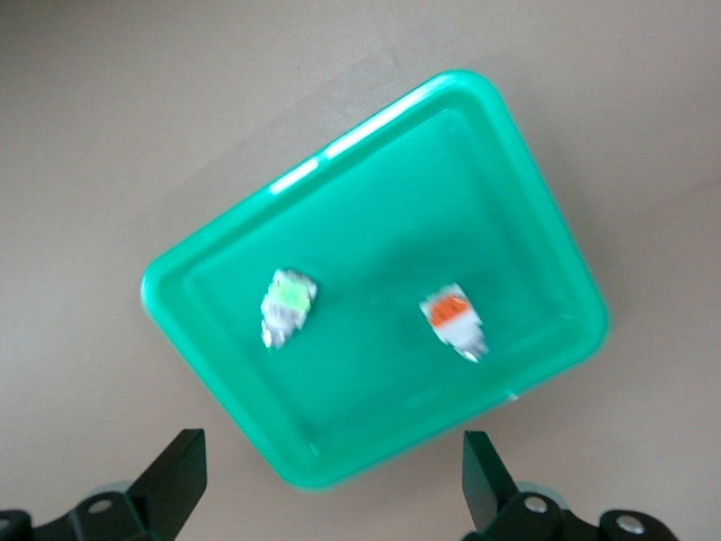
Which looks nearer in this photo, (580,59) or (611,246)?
(580,59)

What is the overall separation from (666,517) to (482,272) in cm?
33.3

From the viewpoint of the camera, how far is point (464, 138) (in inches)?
13.73

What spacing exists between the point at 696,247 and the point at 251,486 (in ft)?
1.559

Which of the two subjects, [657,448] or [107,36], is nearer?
[107,36]

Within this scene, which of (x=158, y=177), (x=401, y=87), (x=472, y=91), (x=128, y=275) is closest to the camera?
(x=472, y=91)

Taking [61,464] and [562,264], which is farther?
[61,464]

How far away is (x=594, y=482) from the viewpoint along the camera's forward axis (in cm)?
43.6

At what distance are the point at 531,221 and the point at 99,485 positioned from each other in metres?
0.504

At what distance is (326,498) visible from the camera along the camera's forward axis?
453mm

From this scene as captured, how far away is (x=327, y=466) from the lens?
0.415 m

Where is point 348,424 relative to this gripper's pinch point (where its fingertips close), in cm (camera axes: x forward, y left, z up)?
(26.1, 0.5, -8.3)

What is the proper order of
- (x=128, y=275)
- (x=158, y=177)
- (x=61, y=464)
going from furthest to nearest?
(x=61, y=464)
(x=128, y=275)
(x=158, y=177)

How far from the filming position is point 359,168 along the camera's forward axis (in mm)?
359

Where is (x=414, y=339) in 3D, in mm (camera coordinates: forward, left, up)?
(399, -46, -59)

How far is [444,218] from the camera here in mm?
367

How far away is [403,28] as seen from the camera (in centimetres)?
32.8

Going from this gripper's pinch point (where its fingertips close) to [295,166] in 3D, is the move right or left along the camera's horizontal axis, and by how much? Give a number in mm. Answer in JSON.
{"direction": "left", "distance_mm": 42}

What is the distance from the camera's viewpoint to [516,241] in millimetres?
371

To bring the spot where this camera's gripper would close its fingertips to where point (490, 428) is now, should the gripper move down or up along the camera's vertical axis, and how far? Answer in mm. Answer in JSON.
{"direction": "down", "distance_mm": 87}

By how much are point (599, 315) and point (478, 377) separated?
0.379ft

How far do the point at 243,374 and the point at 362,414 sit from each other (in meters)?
0.119

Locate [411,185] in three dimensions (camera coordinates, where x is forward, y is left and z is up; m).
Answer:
(0.361, -0.039, 0.074)

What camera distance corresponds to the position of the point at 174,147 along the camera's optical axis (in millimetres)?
358

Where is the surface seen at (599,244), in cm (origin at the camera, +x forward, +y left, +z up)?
(36.9, -20.1, 2.7)

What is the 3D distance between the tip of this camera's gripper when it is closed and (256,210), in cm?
22.7

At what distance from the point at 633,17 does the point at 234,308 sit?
394 millimetres
